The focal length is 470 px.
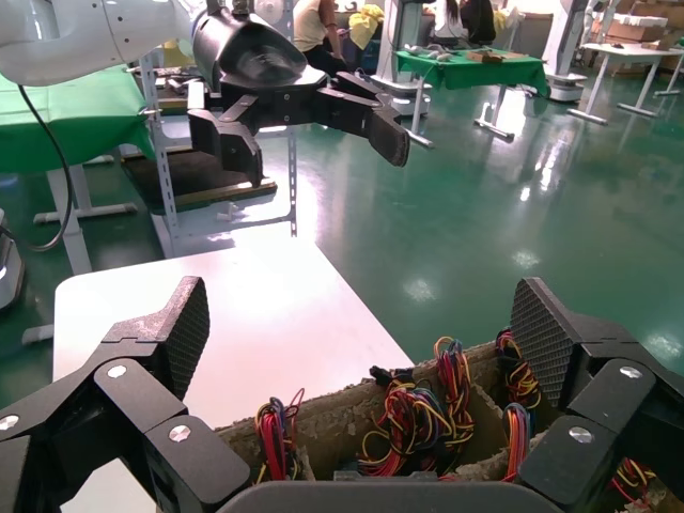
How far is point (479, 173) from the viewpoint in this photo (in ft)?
10.521

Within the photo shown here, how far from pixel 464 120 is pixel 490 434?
4.106 metres

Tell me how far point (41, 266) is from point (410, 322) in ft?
5.646

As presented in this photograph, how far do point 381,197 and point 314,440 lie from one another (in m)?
2.523

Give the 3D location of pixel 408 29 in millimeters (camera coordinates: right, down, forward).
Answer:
(557, -1904, 3934)

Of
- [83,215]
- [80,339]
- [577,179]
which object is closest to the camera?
[80,339]

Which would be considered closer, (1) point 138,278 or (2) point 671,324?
(1) point 138,278

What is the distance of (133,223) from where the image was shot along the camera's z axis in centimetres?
241.7

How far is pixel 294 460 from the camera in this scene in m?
0.377

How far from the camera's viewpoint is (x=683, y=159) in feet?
12.276

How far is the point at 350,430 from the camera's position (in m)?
0.419

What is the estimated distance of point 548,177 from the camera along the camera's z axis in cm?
325.4

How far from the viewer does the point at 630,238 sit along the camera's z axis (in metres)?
2.663

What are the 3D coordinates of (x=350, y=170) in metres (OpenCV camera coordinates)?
(0.051, -0.580, 3.168)

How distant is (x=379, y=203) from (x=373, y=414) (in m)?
2.415

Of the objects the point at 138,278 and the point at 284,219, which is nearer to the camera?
the point at 138,278

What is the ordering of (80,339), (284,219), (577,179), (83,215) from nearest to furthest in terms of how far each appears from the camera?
(80,339) < (284,219) < (83,215) < (577,179)

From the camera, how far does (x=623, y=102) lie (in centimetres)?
502.3

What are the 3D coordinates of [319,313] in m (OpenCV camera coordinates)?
(-0.044, 0.108, 0.879)

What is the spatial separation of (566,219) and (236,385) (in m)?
2.570

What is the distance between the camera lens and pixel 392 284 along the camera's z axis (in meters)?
2.137

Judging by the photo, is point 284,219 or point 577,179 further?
point 577,179

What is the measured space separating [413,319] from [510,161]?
1992 millimetres
